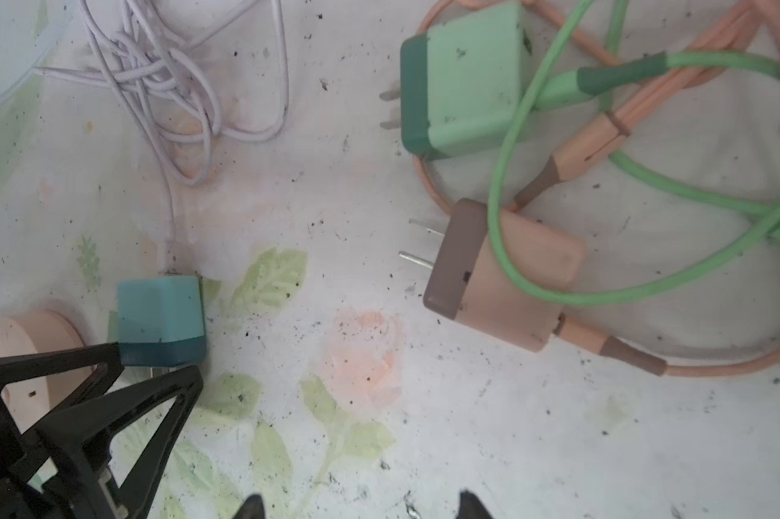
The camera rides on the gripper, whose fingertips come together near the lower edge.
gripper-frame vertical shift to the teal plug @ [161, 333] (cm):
3 down
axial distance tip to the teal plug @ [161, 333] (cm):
11
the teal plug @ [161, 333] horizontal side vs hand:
left
